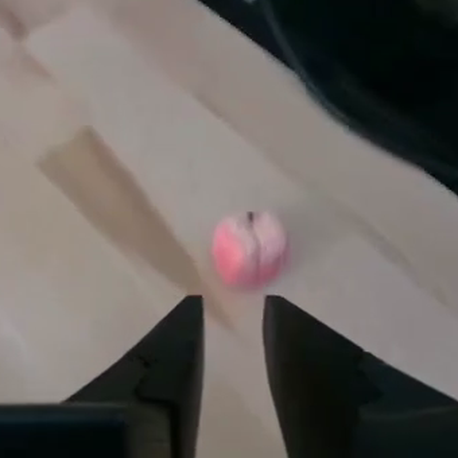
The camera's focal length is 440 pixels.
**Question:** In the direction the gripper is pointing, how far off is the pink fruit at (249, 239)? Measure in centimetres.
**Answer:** 6.6

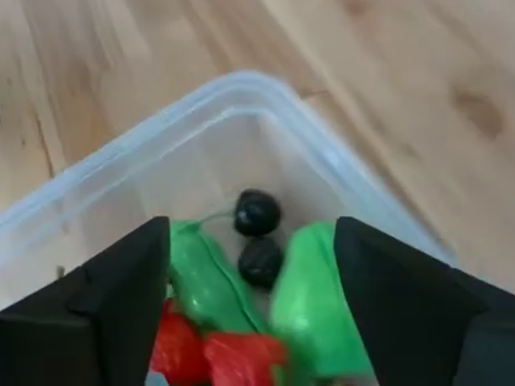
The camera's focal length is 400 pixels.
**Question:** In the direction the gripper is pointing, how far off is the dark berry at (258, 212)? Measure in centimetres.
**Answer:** 8.0

